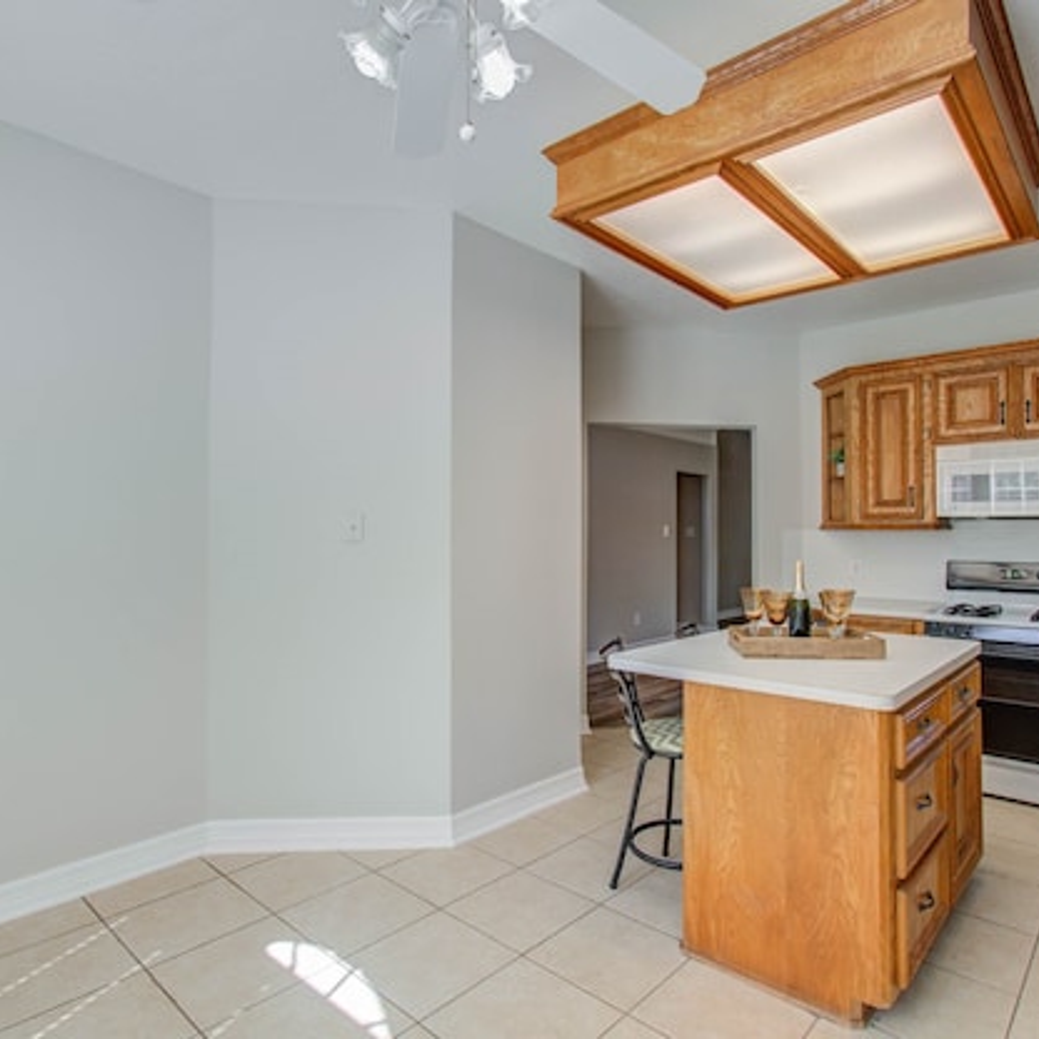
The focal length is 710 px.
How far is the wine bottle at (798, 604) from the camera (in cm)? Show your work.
Endpoints: (799, 560), (798, 637)
Physical size: about 25.0 cm
Size in the image = sqrt((799 - 798)^2 + (637 - 560)^2) = 77 px
Distance = focal length * physical size / size in the image = 710 * 25.0 / 77 = 230.5 cm
